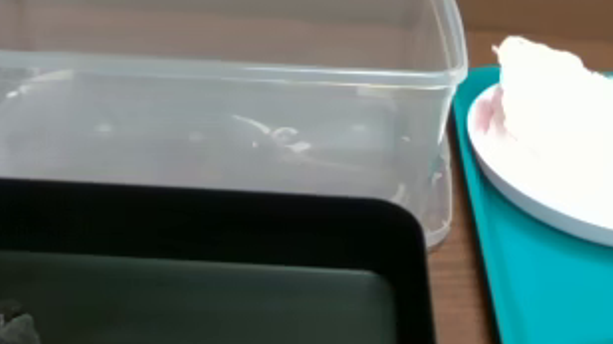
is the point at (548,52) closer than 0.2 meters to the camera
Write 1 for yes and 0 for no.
0
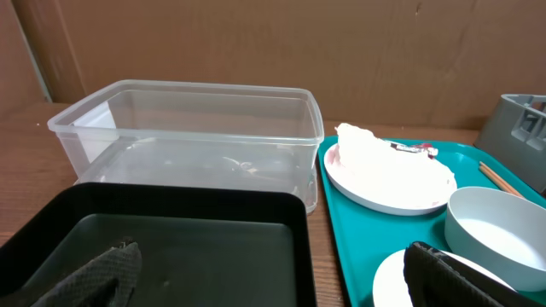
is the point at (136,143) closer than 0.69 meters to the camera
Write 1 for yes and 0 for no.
1
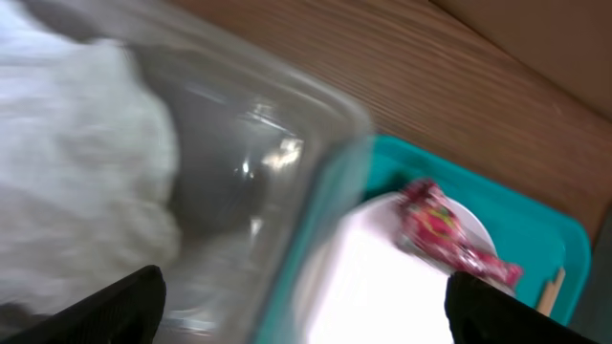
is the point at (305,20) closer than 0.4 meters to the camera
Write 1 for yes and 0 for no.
1
